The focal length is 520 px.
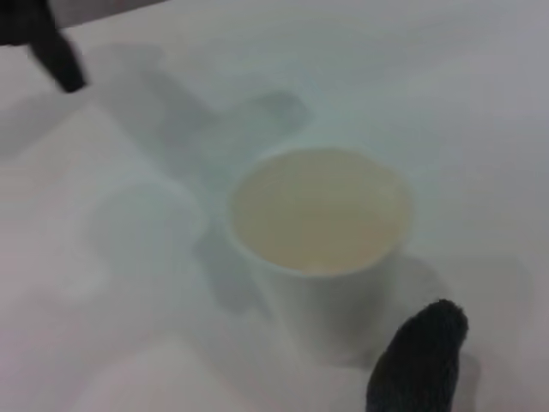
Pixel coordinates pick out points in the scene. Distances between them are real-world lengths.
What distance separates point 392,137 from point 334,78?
0.291ft

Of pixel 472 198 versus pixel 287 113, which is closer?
pixel 472 198

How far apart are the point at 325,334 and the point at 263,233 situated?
0.172 ft

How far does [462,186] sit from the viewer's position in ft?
1.054

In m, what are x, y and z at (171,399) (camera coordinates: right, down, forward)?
(-0.051, 0.090, 0.246)

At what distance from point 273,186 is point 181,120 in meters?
0.190

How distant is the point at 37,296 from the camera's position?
29.7cm

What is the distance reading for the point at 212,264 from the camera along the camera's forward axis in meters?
0.300

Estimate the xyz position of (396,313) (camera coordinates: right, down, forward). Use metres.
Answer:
(0.059, 0.054, 0.265)

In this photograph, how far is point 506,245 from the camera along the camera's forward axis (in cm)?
28.7

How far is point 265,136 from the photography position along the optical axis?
378 mm

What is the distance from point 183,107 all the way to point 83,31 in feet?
0.627

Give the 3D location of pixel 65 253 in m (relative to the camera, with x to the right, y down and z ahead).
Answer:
(-0.130, 0.028, 0.318)

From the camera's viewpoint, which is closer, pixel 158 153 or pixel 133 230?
pixel 133 230

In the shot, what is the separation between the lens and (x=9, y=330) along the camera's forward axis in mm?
284

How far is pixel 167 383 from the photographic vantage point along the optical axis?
0.252 meters

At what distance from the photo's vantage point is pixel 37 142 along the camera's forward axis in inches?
15.84

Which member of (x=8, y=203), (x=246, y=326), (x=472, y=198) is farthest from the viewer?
(x=8, y=203)

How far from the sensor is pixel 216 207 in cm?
33.2

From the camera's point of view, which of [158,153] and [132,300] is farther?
[158,153]

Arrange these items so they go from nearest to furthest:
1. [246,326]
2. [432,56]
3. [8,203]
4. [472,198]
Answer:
[246,326], [472,198], [8,203], [432,56]

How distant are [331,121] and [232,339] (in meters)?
0.187

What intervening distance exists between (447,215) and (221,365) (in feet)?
0.509
